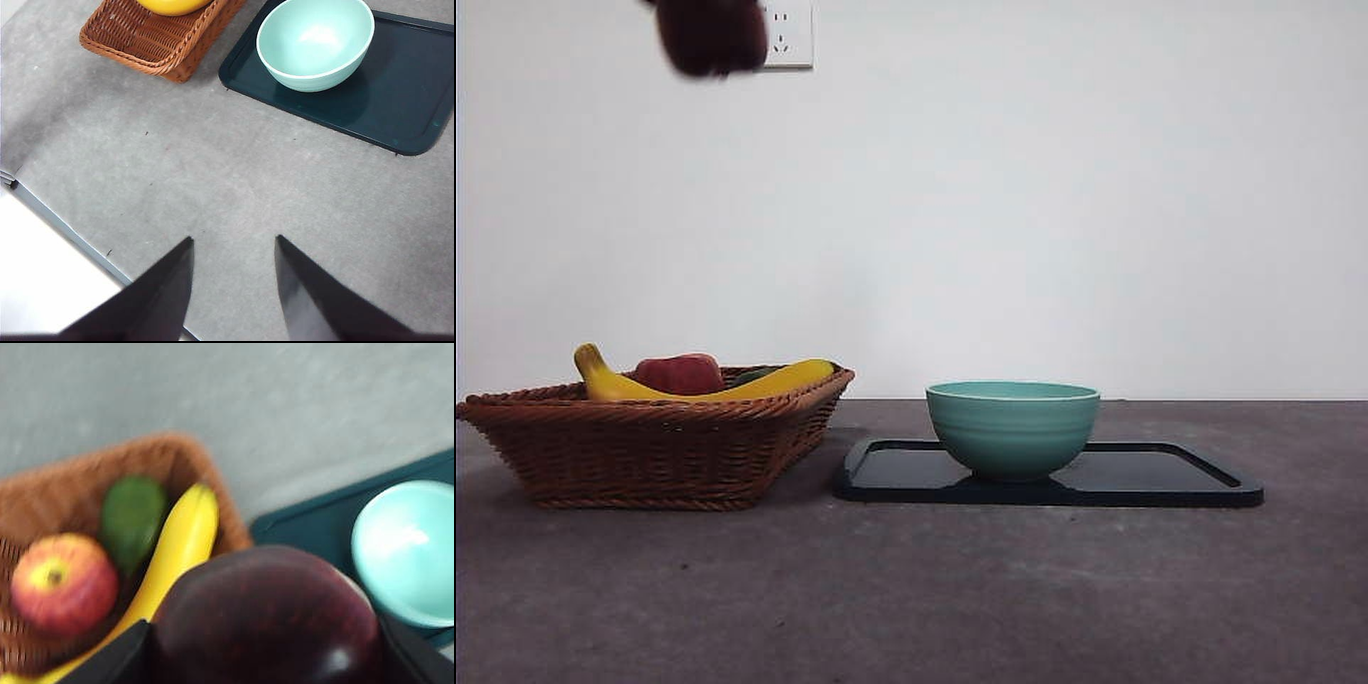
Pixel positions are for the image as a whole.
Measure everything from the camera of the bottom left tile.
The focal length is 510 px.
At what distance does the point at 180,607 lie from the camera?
0.358ft

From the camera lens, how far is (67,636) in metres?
0.370

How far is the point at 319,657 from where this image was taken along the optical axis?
9.6 cm

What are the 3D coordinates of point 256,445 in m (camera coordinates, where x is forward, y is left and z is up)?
(0.506, -0.030, 0.067)

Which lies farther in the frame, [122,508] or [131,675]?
[122,508]

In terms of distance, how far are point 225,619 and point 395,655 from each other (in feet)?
0.114

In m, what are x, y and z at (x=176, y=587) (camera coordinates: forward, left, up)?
(0.115, 0.011, -0.017)

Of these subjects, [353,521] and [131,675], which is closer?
[131,675]

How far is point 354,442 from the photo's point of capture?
510mm

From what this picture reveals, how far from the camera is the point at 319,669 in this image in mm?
95

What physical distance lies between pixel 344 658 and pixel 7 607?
334mm

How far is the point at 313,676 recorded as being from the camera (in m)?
0.094

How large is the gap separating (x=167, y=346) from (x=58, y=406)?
0.444ft

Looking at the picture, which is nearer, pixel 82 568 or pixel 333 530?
pixel 82 568

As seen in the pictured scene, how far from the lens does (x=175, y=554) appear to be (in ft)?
1.240

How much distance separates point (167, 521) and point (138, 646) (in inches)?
11.33

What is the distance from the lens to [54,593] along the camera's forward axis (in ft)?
1.167
